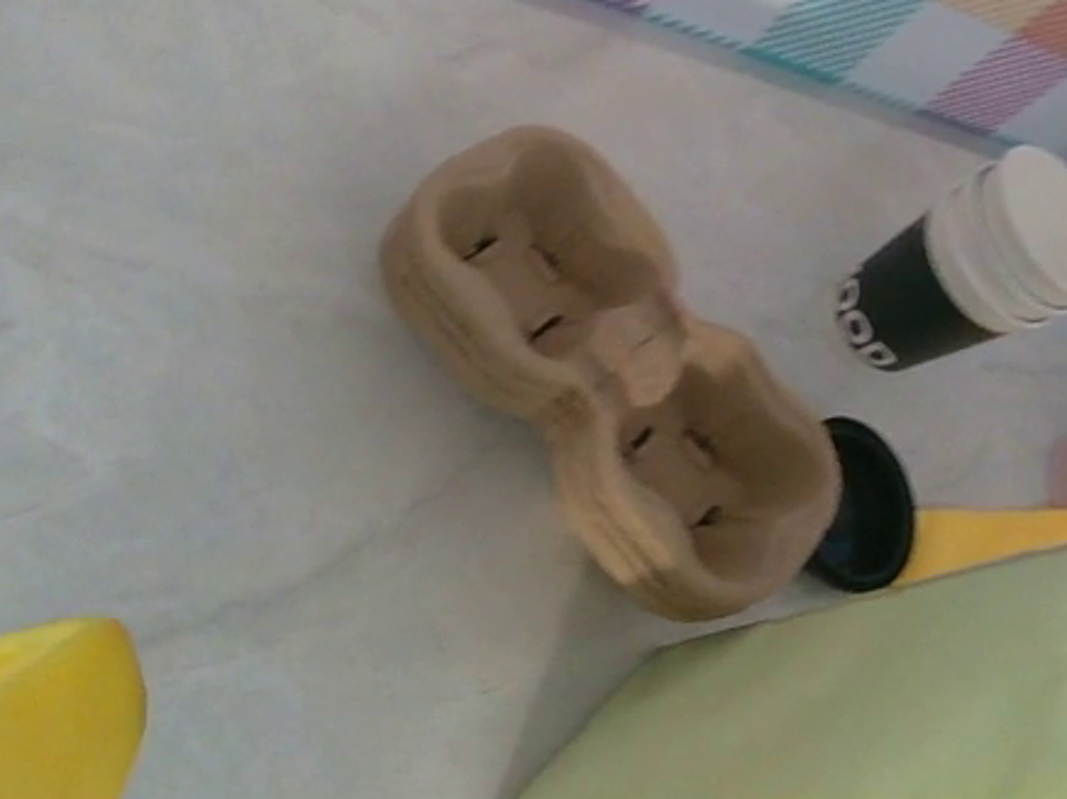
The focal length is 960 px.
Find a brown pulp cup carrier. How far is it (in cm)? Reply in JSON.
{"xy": [533, 269], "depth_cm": 42.7}
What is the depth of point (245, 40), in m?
0.447
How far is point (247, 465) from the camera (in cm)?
36.8
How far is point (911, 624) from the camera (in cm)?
27.7
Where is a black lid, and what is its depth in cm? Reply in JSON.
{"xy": [863, 550], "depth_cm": 49.7}
